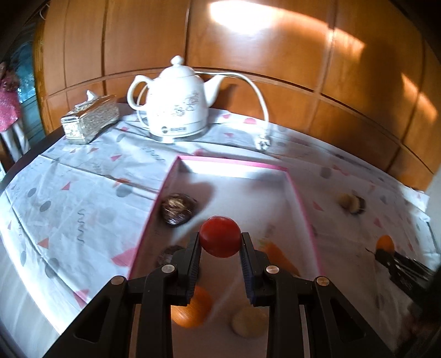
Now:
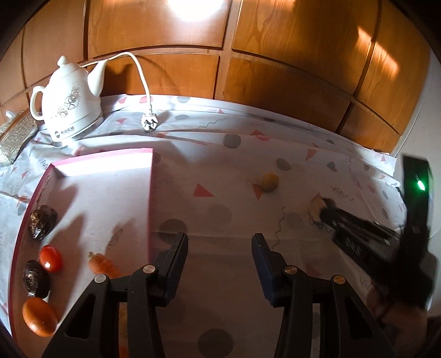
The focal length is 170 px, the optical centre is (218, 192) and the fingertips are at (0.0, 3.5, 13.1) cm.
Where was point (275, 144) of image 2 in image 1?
[351, 179]
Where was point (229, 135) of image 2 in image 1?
[324, 167]
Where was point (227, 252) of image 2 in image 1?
[339, 247]
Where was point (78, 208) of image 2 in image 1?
[222, 203]
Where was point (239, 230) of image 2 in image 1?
[342, 234]
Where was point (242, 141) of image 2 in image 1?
[332, 174]
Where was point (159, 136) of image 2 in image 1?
[274, 157]
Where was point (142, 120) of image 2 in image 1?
[256, 140]
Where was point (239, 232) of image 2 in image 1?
[342, 235]
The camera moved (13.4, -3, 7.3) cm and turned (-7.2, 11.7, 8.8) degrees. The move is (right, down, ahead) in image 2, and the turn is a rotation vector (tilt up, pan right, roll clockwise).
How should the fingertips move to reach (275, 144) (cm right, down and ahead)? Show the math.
Same point in image 1: (351, 179)
Lens distortion: too large to triangulate
Depth by eye ≈ 28.5 cm
Right of the camera ≈ 10.2 cm
Down from the camera ≈ -8.5 cm
Offset = (right, down, depth) - fingertips = (10.2, -8.5, 28.5) - (0.0, 3.5, 13.1) = (10.2, -12.0, 15.4) cm
If I closed now, would that point be between the fingertips? no
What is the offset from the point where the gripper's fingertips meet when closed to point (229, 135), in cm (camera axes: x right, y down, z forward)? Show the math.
Same point in image 1: (324, 167)
Lens distortion: too large to triangulate
Depth by eye ≈ 27.6 cm
Right of the camera ≈ 1.8 cm
Down from the camera ≈ -9.6 cm
Offset = (right, down, depth) - fingertips = (1.8, -9.6, 27.6) - (0.0, 3.5, 13.1) = (1.8, -13.1, 14.5) cm
If I closed now, would that point be between the fingertips? no
